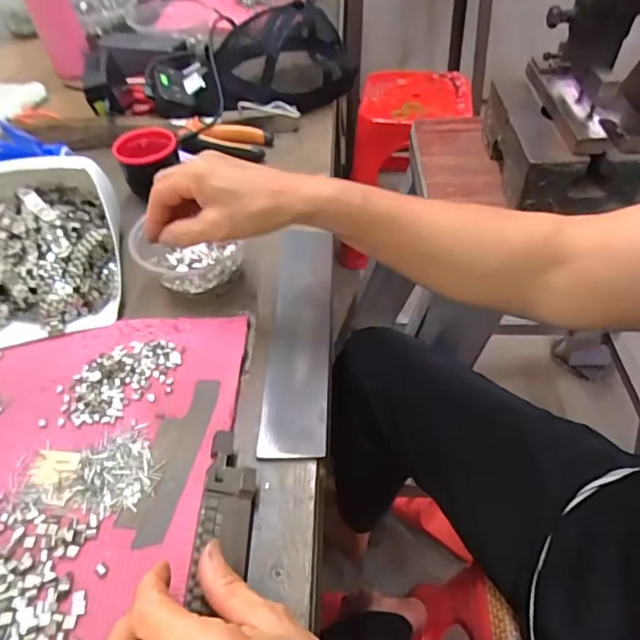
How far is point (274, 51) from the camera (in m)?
0.645
